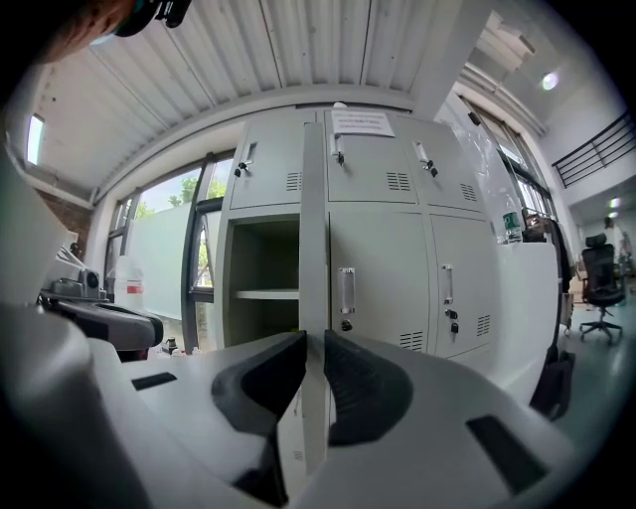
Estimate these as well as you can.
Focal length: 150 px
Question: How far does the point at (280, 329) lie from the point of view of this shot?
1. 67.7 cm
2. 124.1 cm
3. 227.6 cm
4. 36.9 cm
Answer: 1. 67.7 cm

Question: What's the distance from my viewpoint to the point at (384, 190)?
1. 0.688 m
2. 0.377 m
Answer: 2. 0.377 m

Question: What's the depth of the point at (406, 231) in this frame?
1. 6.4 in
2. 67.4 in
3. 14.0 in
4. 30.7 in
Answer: 3. 14.0 in

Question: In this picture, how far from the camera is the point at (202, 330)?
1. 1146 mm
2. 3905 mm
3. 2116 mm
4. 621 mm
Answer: 1. 1146 mm

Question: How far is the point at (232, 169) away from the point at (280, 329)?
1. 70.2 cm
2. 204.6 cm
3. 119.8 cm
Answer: 1. 70.2 cm

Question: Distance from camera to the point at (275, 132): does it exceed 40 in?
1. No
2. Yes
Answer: 1. No

